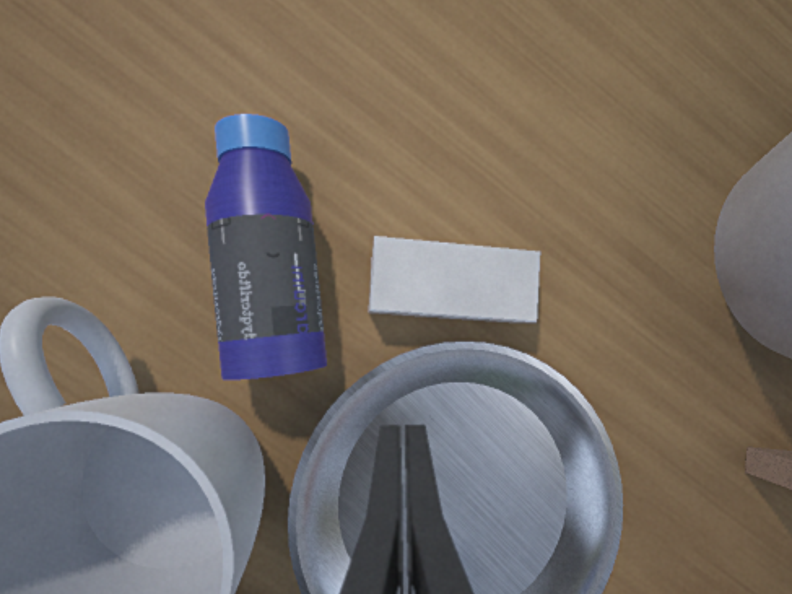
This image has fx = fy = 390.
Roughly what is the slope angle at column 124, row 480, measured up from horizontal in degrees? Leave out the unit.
0
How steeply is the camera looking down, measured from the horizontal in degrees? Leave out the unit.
83
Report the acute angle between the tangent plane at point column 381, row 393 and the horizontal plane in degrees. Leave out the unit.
32
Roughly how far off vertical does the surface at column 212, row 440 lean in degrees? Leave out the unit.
2
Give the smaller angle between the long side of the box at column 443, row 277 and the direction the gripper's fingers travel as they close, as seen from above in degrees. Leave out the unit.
5
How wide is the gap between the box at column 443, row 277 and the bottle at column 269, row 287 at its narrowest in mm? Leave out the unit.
21
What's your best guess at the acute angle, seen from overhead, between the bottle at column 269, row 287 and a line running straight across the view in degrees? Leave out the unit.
84
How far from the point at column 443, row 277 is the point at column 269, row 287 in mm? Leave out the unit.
75
